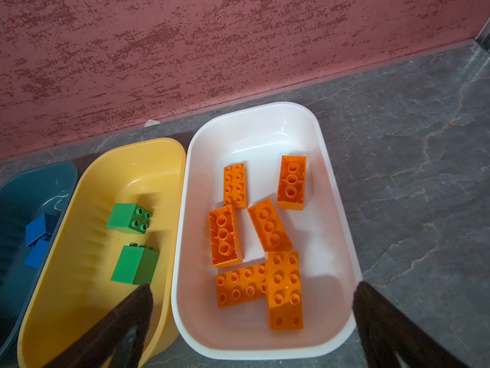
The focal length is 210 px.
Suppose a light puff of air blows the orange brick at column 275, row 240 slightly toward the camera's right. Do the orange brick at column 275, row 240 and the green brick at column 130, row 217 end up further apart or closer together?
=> further apart
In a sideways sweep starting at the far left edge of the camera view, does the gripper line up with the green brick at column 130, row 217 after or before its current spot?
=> before
